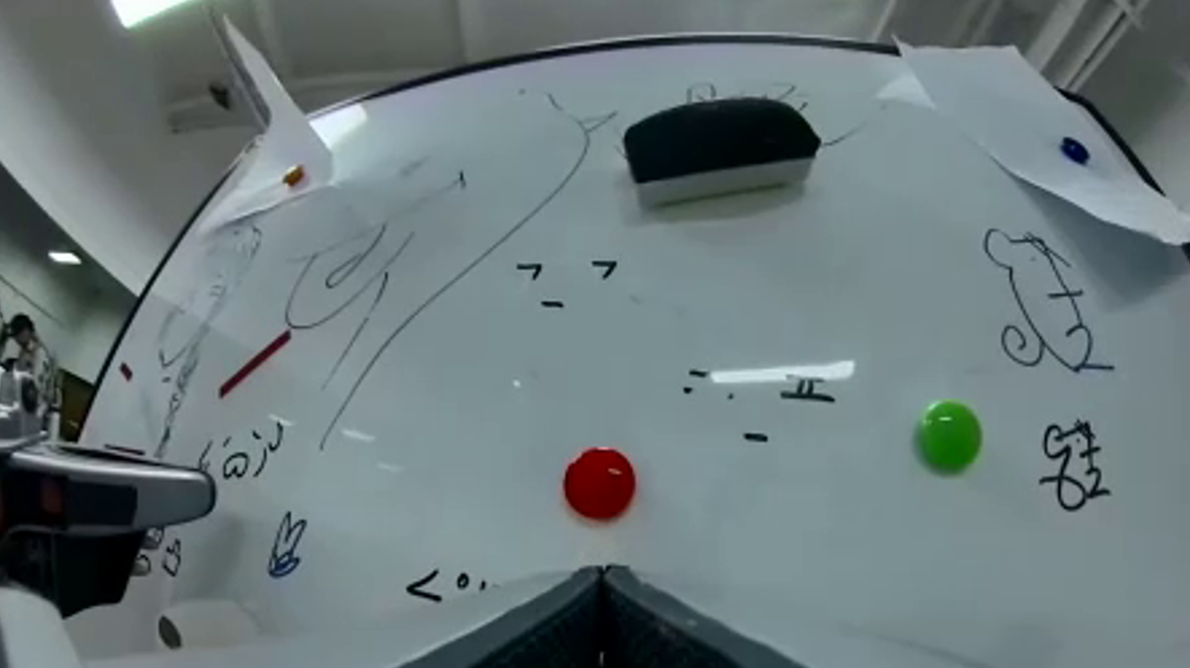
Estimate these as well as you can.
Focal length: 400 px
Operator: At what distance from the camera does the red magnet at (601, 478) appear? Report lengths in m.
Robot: It's roughly 0.169 metres from the lens.
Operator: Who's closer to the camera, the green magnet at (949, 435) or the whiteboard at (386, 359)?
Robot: Looks like the green magnet.
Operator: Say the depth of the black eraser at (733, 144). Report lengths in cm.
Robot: Roughly 21.6 centimetres.
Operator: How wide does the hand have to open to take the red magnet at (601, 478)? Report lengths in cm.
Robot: The red magnet at (601, 478): about 3.0 centimetres.
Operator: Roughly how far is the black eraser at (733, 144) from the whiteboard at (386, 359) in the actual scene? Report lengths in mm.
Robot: 240 millimetres
